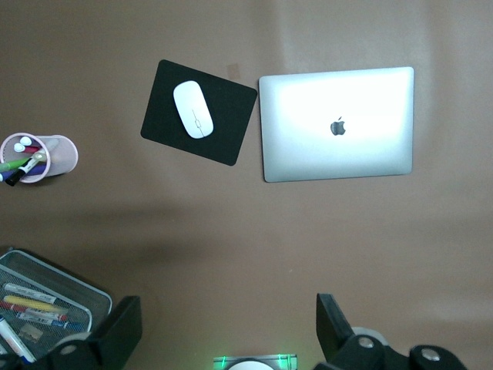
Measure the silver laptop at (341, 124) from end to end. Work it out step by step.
True size ≈ 30.1 cm
Edges: (261, 129), (412, 120)
Apparent size = √((412 − 261)² + (129 − 120)²) = 151 px
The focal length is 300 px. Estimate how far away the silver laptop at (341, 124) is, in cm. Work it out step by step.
Depth = focal length × true size / apparent size = 300 × 30.1 / 151 = 59.8 cm
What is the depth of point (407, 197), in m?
0.620
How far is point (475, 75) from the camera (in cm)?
57.5
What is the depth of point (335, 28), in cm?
57.0
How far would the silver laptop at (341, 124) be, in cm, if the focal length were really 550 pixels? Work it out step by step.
Depth = focal length × true size / apparent size = 550 × 30.1 / 151 = 109.6 cm
